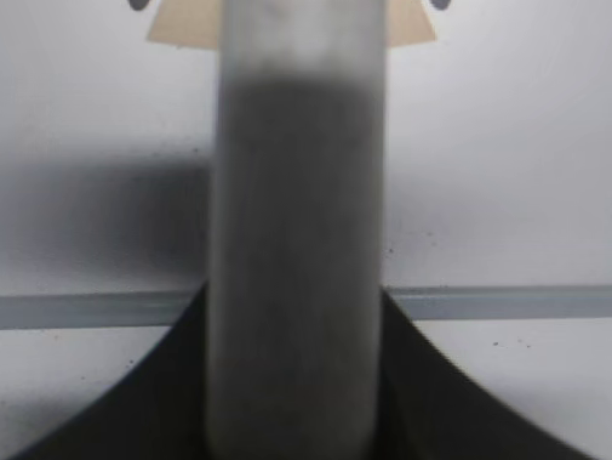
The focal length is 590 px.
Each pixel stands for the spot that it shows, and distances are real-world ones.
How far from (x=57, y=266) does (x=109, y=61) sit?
49 millimetres

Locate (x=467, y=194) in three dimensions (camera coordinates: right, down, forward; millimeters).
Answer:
(36, -8, 133)

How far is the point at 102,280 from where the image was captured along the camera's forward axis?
0.140 metres

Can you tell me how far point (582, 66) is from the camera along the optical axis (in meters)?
0.126

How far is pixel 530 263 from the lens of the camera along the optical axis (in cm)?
13.7

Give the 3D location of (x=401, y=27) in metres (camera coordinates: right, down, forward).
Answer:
(0.020, -0.043, 0.125)

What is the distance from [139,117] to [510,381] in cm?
10.7

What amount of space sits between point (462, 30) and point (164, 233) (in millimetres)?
80

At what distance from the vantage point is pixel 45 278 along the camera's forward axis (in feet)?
0.459

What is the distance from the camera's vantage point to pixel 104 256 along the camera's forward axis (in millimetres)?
139

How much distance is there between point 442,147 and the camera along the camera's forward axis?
13.1 centimetres

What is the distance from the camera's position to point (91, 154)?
0.435ft

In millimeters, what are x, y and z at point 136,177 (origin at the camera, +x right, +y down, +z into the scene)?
(-38, -12, 134)

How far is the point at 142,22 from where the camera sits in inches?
4.90

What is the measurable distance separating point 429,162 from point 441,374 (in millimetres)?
59

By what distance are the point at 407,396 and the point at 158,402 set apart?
0.105 feet

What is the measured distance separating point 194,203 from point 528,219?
75 millimetres

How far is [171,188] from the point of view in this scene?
0.134 metres
